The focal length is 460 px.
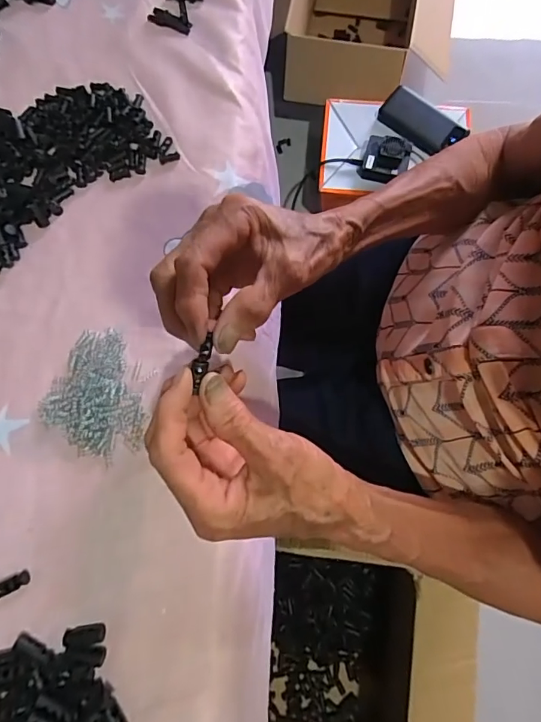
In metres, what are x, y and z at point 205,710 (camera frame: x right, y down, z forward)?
(-0.037, 0.214, 0.336)

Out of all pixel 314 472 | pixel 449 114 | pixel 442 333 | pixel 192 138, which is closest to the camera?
pixel 314 472

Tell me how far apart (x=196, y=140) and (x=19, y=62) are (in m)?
0.182

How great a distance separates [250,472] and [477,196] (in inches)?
11.66

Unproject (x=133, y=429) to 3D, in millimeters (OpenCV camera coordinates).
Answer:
(-96, 44, 358)

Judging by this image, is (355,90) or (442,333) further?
(355,90)

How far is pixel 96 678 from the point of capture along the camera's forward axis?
34.3 centimetres

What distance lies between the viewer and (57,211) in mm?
385

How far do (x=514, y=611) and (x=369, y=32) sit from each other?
3.820 feet

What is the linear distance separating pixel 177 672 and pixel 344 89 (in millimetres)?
898

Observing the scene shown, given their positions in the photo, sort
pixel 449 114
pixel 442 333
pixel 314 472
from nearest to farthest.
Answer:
pixel 314 472, pixel 442 333, pixel 449 114

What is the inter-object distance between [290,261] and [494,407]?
0.607ft

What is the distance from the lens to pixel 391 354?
41.9 centimetres

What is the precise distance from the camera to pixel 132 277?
1.229 ft

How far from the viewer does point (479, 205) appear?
1.237 ft

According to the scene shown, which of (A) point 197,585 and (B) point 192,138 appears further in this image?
(B) point 192,138

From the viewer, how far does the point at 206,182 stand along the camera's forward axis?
0.377 m

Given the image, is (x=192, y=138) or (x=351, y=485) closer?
(x=351, y=485)

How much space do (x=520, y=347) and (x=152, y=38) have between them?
0.409 meters

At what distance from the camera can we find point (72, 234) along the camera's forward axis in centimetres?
38.3

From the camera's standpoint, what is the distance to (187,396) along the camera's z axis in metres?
0.252

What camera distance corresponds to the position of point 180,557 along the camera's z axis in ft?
1.138

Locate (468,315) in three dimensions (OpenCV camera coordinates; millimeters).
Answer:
(152, -36, 338)
